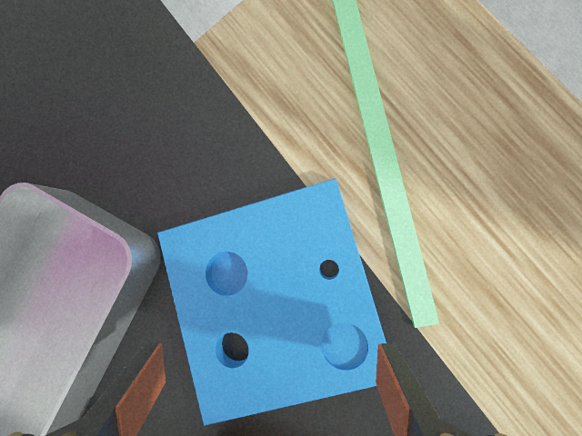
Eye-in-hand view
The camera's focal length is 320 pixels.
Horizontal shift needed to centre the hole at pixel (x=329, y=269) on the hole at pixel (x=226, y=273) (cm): 5 centimeters
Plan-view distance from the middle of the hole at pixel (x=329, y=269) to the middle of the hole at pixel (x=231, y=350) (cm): 7 centimeters
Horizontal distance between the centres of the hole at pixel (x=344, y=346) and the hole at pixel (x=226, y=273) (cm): 7 centimeters
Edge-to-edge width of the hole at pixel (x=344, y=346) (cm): 2 centimeters
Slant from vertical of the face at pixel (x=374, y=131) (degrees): 90 degrees
